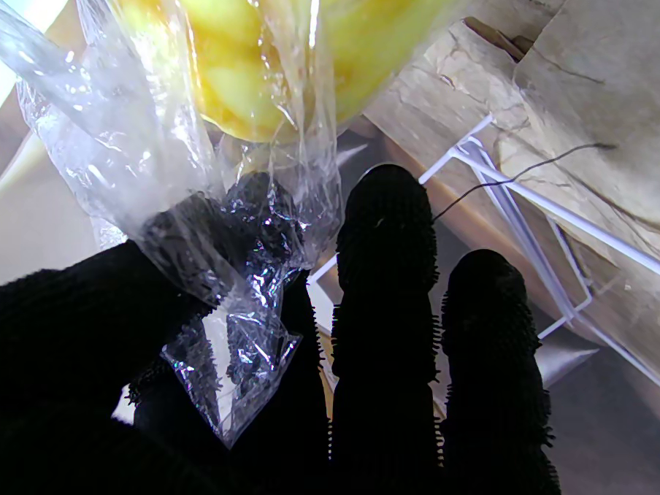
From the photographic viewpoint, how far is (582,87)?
0.151 metres

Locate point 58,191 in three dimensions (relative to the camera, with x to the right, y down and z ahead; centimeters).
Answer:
(-58.8, -12.1, 81.6)

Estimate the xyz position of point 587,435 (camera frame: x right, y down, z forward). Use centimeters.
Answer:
(27.3, 20.1, 44.0)

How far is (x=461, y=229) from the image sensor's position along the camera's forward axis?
0.526m

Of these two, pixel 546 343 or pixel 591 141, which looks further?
pixel 546 343

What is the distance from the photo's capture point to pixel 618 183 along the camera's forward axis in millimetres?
167

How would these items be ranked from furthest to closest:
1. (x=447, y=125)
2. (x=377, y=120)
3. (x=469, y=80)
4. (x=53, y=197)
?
(x=53, y=197) → (x=377, y=120) → (x=447, y=125) → (x=469, y=80)

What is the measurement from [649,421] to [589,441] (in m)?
0.059

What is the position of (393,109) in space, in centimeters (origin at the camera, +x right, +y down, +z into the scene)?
(6.4, -14.2, 42.7)

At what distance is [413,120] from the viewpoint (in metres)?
0.390

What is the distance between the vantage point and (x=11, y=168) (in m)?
0.908

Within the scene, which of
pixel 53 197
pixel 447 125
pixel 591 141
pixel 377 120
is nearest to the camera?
pixel 591 141

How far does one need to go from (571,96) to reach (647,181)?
0.041m

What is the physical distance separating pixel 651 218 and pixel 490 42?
0.312ft

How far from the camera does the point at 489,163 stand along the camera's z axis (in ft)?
0.795

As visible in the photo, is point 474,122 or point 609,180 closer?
point 609,180

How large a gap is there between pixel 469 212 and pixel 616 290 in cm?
22.5

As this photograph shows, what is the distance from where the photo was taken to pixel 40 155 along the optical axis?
87.3cm

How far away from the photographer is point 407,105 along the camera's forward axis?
0.373 m

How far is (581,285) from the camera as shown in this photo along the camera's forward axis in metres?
0.370

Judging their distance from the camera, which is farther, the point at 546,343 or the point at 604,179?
the point at 546,343

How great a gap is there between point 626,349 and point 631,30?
39.0cm

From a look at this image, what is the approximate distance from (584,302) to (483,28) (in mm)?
306
